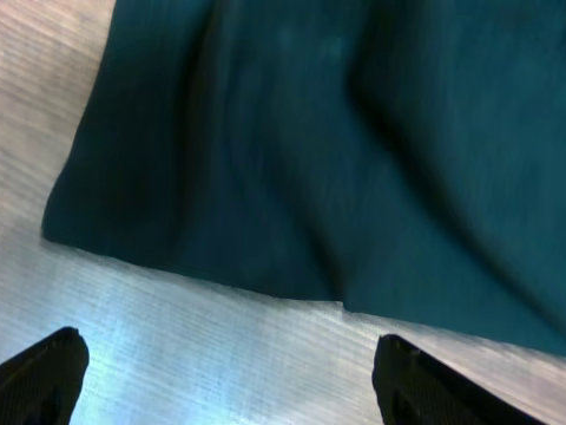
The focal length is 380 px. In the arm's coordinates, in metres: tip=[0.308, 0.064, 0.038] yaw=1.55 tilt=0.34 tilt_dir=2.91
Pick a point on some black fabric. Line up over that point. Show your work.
Black fabric: pixel (341, 149)
Going straight down, the gripper lands at: (219, 288)
Error right in the picture ≈ 0.043 m
Error up in the picture ≈ 0.052 m
Picture right, in the arm's axes = (cos(yaw), sin(yaw)) = (cos(1.55), sin(1.55)) = (0.021, 1.000)
Picture up, in the arm's axes = (-sin(yaw), cos(yaw)) = (-1.000, 0.021)
Move = error right * picture right + error up * picture up = 0.043 * (0.021, 1.000) + 0.052 * (-1.000, 0.021) = (-0.051, 0.044) m
New position = tip + move = (0.308, 0.064) + (-0.051, 0.044) = (0.257, 0.108) m
Distance to move = sqrt((-0.051)^2 + 0.044^2) = 0.067 m
Lined up before the move (within 0.02 m)? 0.067 >= 0.02, so no
